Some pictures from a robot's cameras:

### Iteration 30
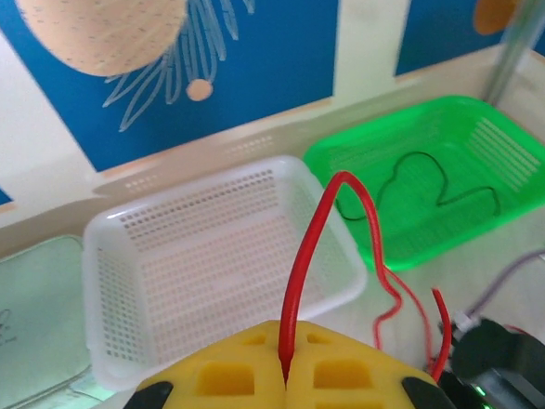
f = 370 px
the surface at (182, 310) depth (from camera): 552mm

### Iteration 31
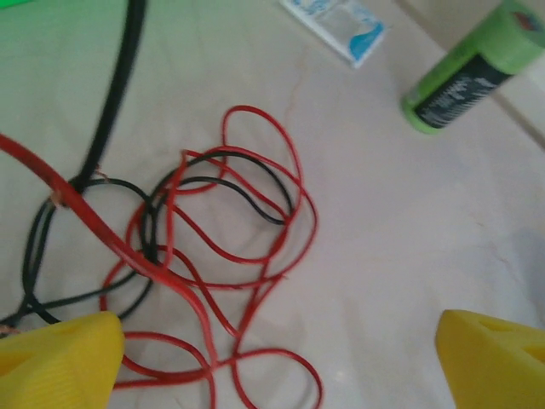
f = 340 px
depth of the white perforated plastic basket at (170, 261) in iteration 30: 606mm
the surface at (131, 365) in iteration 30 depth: 464mm
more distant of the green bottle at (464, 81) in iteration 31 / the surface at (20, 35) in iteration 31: the green bottle at (464, 81) in iteration 31
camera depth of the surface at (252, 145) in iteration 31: 240mm
